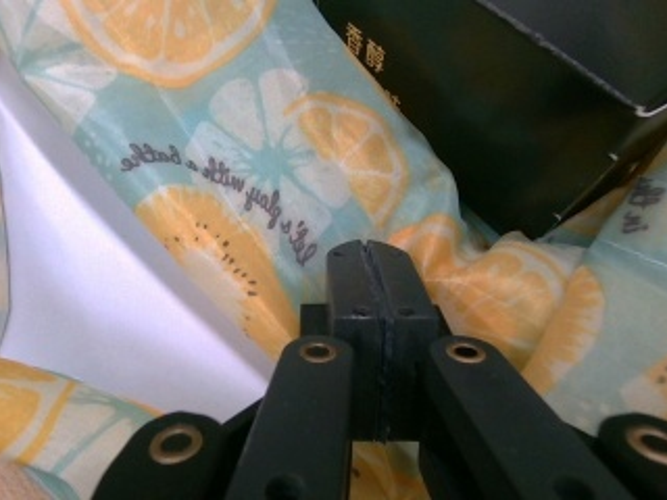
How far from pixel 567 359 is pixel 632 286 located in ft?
0.103

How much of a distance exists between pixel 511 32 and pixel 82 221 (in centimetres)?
11.4

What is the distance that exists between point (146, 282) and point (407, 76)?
8.5 centimetres

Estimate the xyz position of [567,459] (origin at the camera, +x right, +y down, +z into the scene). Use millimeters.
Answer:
(26, 23, 50)

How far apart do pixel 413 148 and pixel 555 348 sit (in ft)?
0.171

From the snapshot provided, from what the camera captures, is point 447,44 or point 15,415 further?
point 447,44

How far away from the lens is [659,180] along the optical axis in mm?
101

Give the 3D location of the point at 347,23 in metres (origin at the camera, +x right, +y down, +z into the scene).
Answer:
(0.004, -0.060, 0.119)

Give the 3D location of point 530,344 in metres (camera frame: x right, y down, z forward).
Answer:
(0.037, 0.018, 0.086)

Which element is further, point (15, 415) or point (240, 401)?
point (240, 401)

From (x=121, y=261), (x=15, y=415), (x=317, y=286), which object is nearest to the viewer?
(x=15, y=415)

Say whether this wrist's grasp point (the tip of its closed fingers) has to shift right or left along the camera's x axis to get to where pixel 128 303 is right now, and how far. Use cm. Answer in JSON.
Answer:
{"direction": "left", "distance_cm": 5.8}

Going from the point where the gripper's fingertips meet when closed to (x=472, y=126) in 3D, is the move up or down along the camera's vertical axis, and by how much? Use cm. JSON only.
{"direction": "up", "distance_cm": 3.6}

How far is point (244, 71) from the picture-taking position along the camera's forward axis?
4.02 inches

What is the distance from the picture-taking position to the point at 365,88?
110 mm

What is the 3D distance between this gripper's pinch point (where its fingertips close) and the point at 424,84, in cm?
5.1

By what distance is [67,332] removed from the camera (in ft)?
0.360

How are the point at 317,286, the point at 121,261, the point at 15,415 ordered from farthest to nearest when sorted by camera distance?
the point at 121,261 → the point at 317,286 → the point at 15,415

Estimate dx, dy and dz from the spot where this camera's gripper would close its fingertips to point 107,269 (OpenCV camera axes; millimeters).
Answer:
(-66, -1, 4)

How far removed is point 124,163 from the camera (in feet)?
0.295

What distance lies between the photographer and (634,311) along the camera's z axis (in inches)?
3.71

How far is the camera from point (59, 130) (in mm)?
134

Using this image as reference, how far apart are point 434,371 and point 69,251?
3.98 inches

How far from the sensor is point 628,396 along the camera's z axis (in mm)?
73

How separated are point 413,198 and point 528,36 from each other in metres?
0.037

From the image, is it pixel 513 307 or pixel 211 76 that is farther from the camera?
pixel 211 76

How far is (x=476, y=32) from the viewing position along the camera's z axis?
0.092 metres
